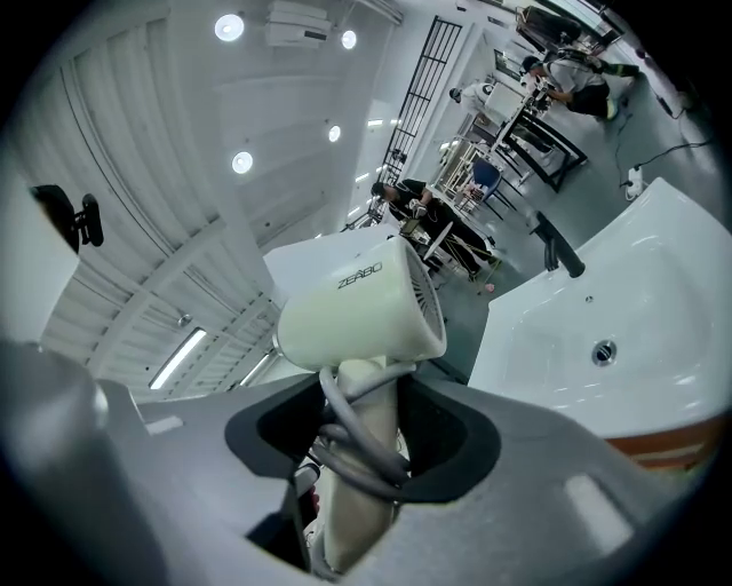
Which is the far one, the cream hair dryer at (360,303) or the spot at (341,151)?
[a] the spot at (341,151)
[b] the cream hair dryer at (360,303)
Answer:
a
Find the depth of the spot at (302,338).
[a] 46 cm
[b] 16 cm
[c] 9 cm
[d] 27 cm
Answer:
c
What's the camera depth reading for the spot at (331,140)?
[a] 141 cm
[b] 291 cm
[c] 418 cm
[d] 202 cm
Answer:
c
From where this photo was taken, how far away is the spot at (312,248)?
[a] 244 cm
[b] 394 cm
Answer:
b
